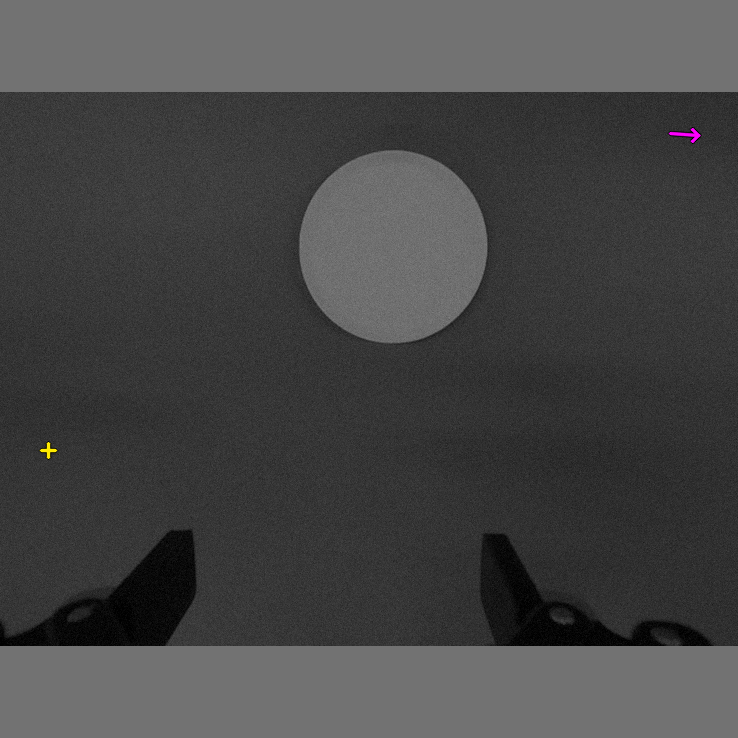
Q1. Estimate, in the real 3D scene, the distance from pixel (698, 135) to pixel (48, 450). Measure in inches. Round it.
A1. 30 in

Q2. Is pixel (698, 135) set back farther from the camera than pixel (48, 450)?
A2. No

